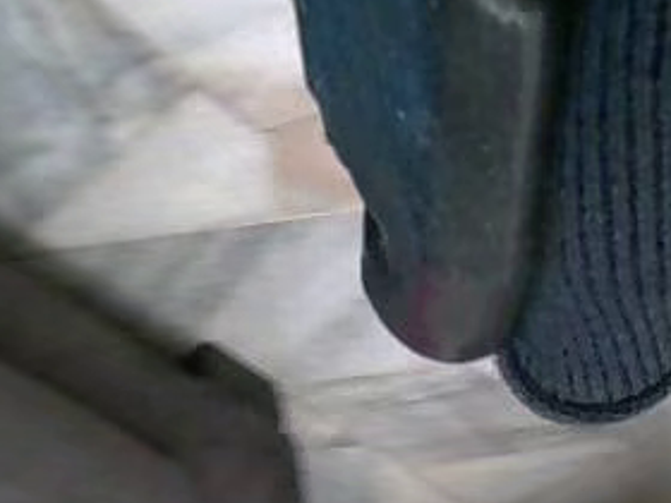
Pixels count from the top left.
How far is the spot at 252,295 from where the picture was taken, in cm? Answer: 96.2cm.
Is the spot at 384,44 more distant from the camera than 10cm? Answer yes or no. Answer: No.
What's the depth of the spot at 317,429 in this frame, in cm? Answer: 109.3cm.
